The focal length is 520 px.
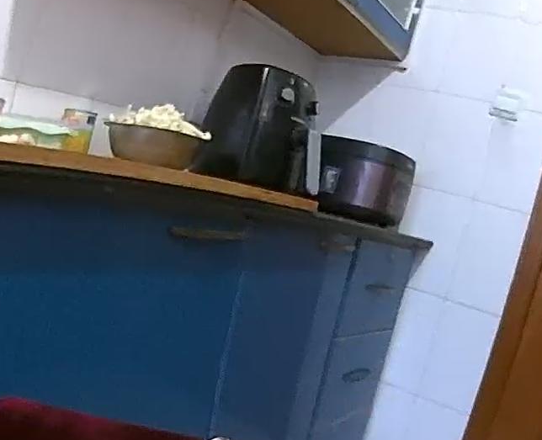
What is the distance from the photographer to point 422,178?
58.25 inches

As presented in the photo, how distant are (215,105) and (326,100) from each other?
615mm

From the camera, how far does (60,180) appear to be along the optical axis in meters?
0.53

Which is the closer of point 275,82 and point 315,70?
point 275,82

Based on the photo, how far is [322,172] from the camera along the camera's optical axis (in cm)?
134.4

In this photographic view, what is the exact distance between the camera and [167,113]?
3.015ft

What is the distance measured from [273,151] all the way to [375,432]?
0.92 m

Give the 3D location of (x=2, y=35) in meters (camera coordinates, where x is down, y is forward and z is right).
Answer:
(-0.389, 0.880, -0.531)

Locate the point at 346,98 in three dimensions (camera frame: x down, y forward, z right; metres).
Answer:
(-0.401, 1.650, 0.226)

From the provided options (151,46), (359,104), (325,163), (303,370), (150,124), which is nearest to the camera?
(150,124)

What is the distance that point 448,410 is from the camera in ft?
4.44

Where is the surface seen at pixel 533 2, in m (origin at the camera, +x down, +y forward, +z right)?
(-0.715, 1.349, 0.728)

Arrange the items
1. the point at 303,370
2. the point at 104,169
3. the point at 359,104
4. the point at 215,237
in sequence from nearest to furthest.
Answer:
1. the point at 104,169
2. the point at 215,237
3. the point at 303,370
4. the point at 359,104

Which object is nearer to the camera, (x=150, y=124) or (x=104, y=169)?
(x=104, y=169)

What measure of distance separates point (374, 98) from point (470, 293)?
0.67 metres

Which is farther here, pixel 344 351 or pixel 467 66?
pixel 467 66

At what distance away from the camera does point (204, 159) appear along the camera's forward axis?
1.14 meters

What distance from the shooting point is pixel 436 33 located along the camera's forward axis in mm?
1506

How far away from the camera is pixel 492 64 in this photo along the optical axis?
1399 millimetres

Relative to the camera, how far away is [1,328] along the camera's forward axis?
0.50m

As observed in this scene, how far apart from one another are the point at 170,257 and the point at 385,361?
38.87 inches

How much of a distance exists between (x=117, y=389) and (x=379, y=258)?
2.556 feet

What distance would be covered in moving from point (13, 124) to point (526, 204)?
1253mm
